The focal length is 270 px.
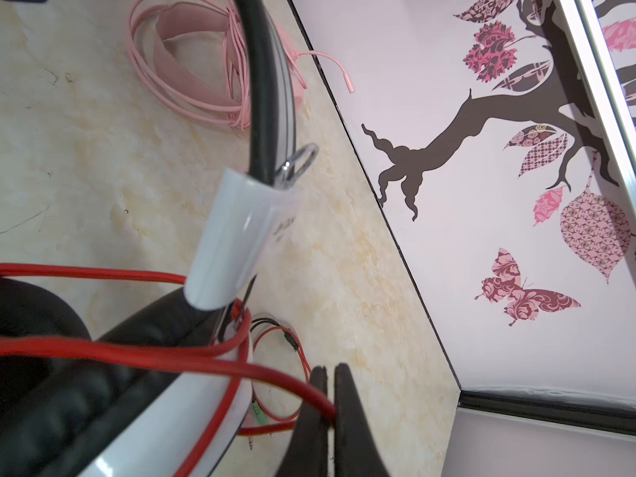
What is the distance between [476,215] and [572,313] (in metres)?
0.264

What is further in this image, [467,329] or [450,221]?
[467,329]

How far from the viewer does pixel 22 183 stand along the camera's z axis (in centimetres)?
24.9

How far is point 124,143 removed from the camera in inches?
12.18

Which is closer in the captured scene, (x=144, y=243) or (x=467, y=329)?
(x=144, y=243)

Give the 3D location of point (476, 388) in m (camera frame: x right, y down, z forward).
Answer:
(0.443, 0.390, 0.746)

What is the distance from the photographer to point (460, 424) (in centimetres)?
70.2

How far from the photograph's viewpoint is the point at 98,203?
0.283 meters

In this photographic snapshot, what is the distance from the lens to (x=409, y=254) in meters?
0.704

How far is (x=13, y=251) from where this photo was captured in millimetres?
238

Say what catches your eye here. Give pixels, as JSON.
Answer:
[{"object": "red cable", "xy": [124, 350]}, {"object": "white slider", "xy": [229, 240]}, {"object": "black headband", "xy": [264, 81]}]

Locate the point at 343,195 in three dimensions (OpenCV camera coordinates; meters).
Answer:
(0.055, -0.087, 0.558)

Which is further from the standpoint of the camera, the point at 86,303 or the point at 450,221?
the point at 450,221

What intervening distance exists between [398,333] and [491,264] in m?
0.262

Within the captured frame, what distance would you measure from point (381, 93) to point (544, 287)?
529 millimetres

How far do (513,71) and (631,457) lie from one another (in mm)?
700

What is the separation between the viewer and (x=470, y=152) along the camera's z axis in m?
0.533

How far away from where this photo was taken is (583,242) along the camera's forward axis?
48.1 cm
